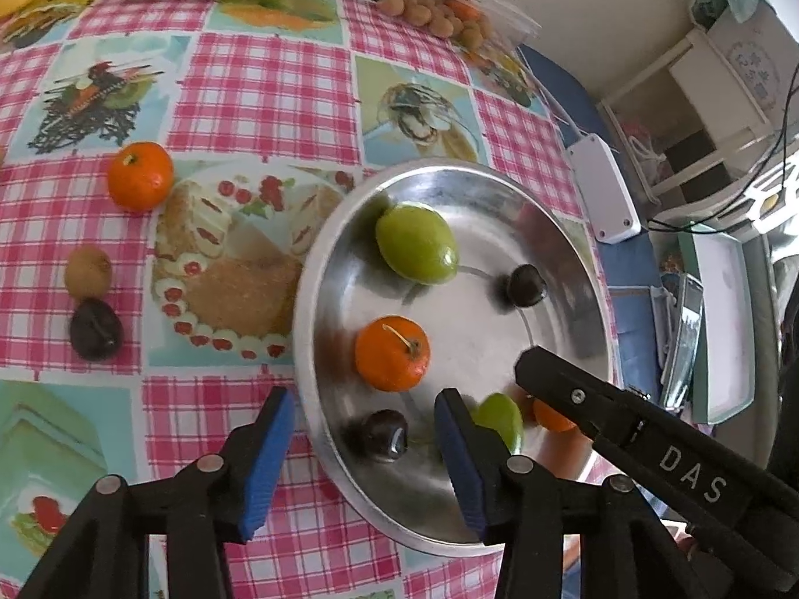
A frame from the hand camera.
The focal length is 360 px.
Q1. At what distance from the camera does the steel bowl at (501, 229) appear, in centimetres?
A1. 24.6 centimetres.

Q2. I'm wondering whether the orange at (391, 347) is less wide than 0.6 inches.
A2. No.

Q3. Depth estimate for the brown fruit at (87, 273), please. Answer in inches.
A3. 5.0 inches.

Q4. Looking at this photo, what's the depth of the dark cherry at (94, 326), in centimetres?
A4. 12.4 centimetres.

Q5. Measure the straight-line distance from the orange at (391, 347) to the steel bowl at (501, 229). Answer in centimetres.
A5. 14.1 centimetres.

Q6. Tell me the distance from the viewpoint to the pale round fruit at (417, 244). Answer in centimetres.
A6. 18.4 centimetres.

